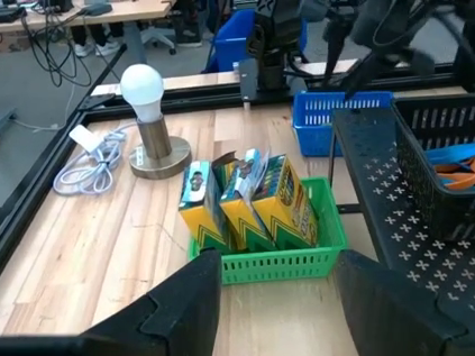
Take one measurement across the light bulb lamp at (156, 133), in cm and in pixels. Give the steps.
Actual span ≈ 15.6 cm
Edge pixels: (149, 66), (162, 177)
Span in the image = √((162 − 149)² + (177 − 66)²) = 112 px
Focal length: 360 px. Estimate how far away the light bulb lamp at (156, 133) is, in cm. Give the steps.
Distance = focal length × actual span ÷ span in the image = 360 × 15.6 ÷ 112 = 50.1 cm
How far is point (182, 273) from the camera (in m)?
0.088
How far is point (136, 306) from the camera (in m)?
0.071
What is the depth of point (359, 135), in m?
0.334
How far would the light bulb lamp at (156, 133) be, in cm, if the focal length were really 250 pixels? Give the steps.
Distance = focal length × actual span ÷ span in the image = 250 × 15.6 ÷ 112 = 34.8 cm
